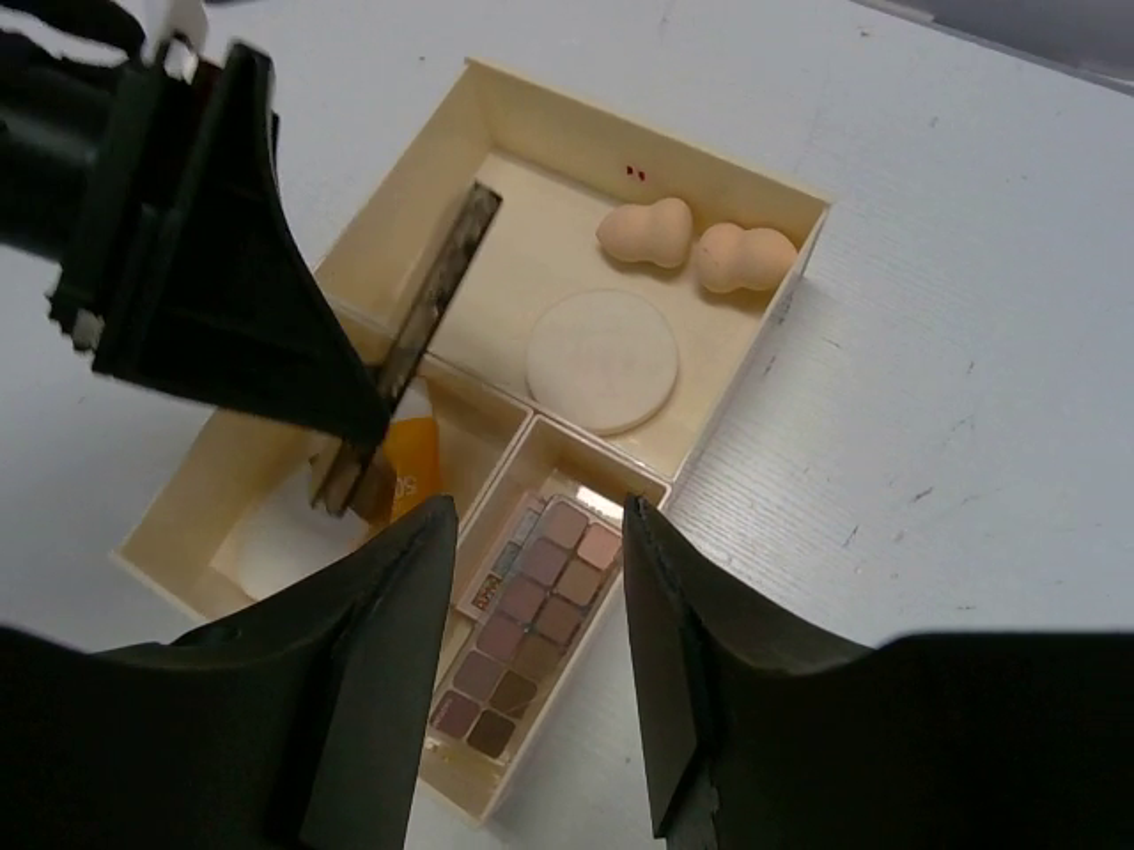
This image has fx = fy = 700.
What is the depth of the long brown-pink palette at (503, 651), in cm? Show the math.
Physical size ≈ 12.8 cm
Opposite edges: (455, 738), (584, 508)
Size in pixels = √((584 − 455)² + (738 − 508)²) = 264 px
Depth = focal length × physical size ÷ size in pixels = 700 × 12.8 ÷ 264 = 33.9 cm
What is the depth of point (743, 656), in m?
0.068
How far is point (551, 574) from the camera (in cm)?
34.8
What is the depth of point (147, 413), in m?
0.440
